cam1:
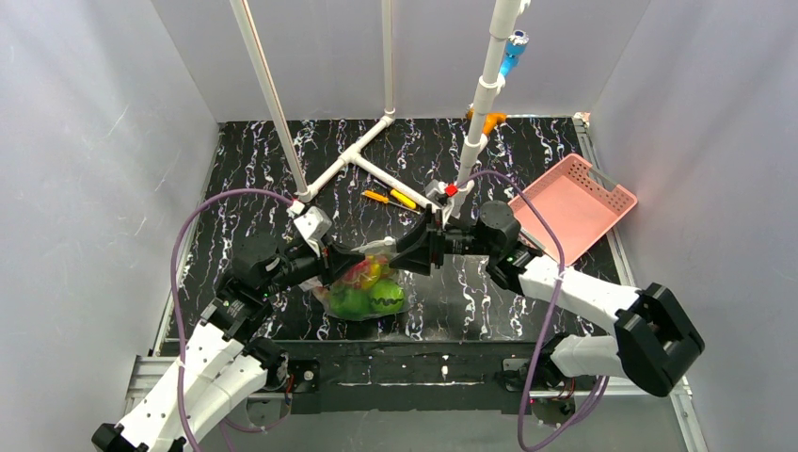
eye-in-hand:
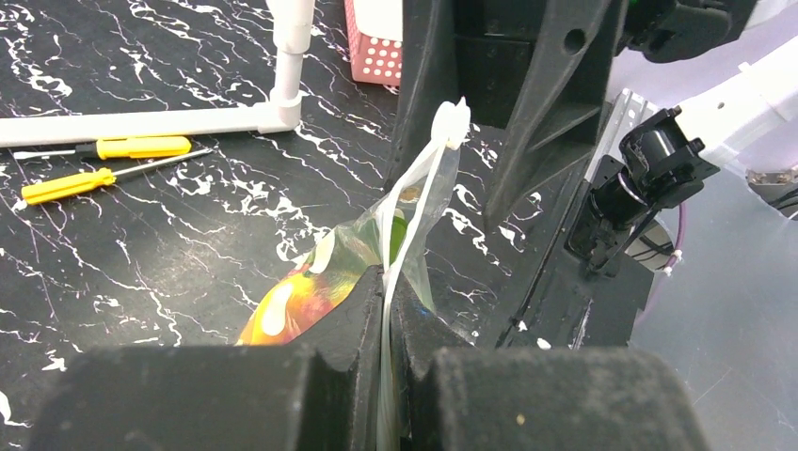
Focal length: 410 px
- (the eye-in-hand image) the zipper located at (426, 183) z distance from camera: 0.135 m
